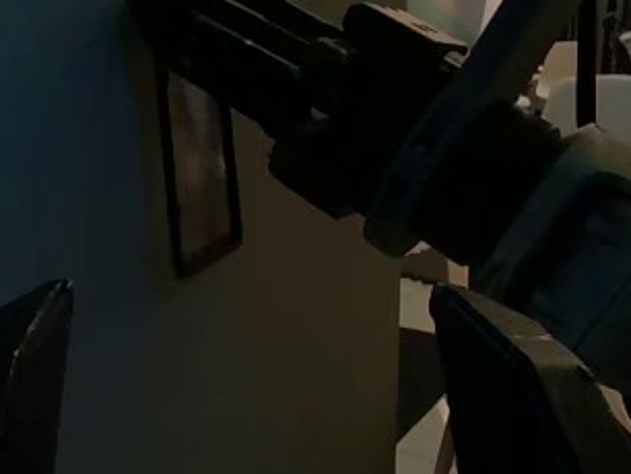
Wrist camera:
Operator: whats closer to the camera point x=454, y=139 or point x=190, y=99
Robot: point x=454, y=139
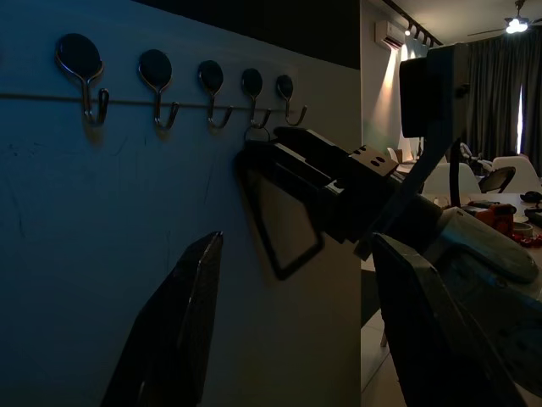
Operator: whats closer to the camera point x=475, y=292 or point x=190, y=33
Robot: point x=475, y=292
